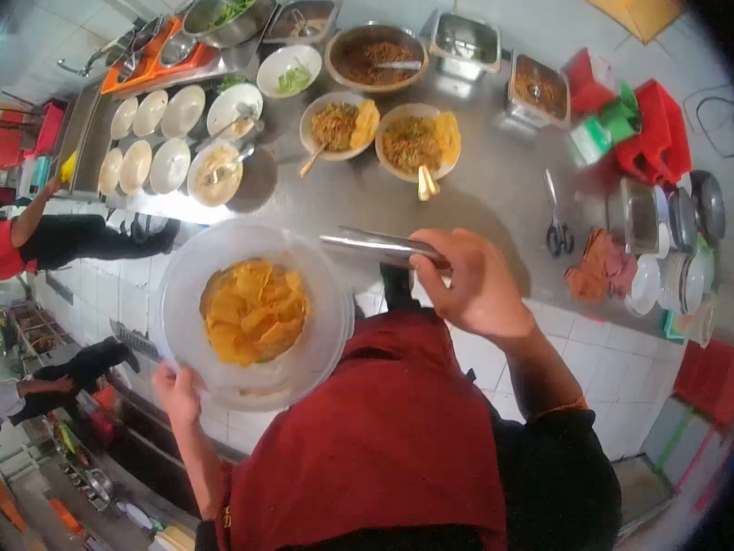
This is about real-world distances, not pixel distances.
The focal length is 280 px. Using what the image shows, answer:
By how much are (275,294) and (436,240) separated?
1.314 feet

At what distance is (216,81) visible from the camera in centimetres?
56.6

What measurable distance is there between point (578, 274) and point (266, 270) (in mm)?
735

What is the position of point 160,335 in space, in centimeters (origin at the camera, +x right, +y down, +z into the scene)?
(-29.9, 8.8, 32.5)

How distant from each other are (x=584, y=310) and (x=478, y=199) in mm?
387

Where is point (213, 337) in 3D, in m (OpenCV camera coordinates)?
(-0.306, 0.125, 0.498)

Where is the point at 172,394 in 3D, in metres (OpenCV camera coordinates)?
(-0.266, 0.167, 0.299)

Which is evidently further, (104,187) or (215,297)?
(104,187)

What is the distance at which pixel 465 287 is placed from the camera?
0.24 m

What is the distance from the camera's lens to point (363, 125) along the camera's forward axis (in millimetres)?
502

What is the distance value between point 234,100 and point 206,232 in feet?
1.18

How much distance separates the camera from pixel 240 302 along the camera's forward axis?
0.57 m

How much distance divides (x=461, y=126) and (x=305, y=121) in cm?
34.5

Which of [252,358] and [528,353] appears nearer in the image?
[528,353]

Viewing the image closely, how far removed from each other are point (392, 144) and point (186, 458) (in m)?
0.67

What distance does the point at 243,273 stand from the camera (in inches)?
22.33

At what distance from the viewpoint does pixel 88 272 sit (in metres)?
1.68

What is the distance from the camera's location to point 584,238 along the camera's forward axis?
54.3 centimetres

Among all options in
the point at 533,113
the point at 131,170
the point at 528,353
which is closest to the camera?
the point at 528,353

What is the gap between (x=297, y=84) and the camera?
55.7 centimetres

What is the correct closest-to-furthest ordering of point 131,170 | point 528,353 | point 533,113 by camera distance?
1. point 528,353
2. point 533,113
3. point 131,170

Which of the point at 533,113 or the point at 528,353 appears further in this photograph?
the point at 533,113

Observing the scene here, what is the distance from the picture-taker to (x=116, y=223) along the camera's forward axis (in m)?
1.58
